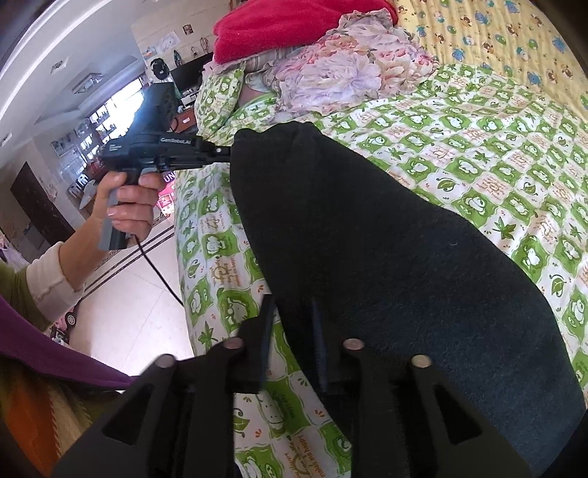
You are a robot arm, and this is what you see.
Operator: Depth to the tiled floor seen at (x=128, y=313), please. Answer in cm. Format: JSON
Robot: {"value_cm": 136.7}
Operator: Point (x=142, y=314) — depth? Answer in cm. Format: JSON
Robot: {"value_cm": 132.3}
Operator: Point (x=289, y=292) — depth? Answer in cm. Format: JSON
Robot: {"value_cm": 14.2}
